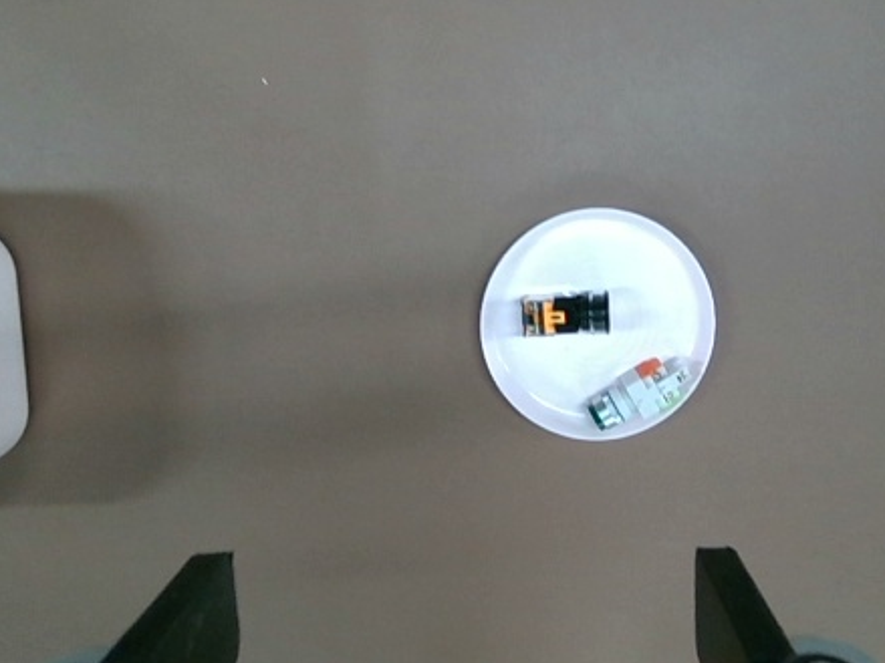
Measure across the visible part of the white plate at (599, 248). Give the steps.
True span ≈ 18.3 cm
Edge pixels: (516, 407), (680, 243)
Span in pixels = √((680 − 516)² + (407 − 243)²) = 232 px
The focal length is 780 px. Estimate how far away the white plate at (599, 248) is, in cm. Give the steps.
Distance = focal length × true span ÷ span in pixels = 780 × 18.3 ÷ 232 = 61.5 cm
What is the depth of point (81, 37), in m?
0.603
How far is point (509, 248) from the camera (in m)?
0.622
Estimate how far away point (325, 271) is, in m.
0.625
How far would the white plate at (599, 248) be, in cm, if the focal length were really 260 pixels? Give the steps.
Distance = focal length × true span ÷ span in pixels = 260 × 18.3 ÷ 232 = 20.5 cm
